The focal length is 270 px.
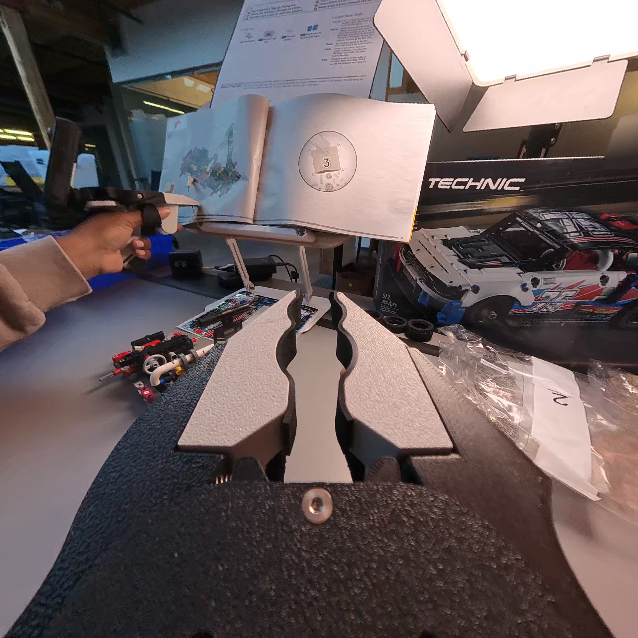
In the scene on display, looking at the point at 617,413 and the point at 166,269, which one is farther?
the point at 166,269

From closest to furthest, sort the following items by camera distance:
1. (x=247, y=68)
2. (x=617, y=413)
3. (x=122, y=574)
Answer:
1. (x=122, y=574)
2. (x=617, y=413)
3. (x=247, y=68)

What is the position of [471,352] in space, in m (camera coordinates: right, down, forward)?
(0.204, 0.044, 0.359)

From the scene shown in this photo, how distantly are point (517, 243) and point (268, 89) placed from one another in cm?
45.0

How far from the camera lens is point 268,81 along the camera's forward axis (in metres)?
0.440

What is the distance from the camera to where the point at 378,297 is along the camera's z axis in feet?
1.716

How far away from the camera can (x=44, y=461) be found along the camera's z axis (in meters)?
0.244

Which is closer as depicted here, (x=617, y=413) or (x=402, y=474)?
(x=402, y=474)

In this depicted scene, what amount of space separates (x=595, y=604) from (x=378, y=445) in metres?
0.237

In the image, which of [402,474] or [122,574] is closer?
[122,574]

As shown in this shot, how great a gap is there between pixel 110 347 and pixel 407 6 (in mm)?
587

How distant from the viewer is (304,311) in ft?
1.655

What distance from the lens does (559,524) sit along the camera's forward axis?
206 mm

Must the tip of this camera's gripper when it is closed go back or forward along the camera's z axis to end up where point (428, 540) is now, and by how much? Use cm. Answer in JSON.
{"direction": "back", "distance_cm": 10.7}

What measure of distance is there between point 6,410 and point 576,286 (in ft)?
2.218

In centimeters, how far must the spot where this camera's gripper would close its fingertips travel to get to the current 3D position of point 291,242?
29.9

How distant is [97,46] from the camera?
4.629 m

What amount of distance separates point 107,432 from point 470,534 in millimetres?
341

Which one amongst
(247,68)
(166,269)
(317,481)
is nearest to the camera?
(317,481)

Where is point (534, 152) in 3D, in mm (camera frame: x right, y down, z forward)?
(345, -268, 429)

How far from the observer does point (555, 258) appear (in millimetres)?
332

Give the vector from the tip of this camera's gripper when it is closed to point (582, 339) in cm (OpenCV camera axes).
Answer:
(33.7, 4.1, 19.0)

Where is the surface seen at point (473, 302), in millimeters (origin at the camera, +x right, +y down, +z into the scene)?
(237, -26, 410)

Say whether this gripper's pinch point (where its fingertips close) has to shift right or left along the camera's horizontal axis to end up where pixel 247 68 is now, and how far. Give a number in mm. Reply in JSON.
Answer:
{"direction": "left", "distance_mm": 123}

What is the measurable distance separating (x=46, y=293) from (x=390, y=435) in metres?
0.455

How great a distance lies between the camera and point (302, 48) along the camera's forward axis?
0.431m

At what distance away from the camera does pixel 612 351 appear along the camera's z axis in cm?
32.8
